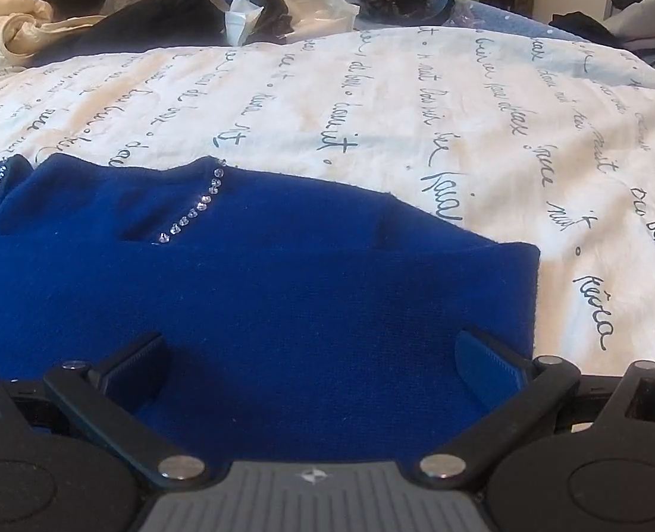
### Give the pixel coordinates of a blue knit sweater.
(212, 285)

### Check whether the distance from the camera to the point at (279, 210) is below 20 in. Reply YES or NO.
YES.

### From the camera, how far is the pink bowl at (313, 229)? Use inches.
This photo doesn't show any pink bowl.

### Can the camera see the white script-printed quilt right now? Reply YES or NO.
YES.

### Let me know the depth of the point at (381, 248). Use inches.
Looks like 7.3 in.

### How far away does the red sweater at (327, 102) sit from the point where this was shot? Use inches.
I don't see a red sweater.

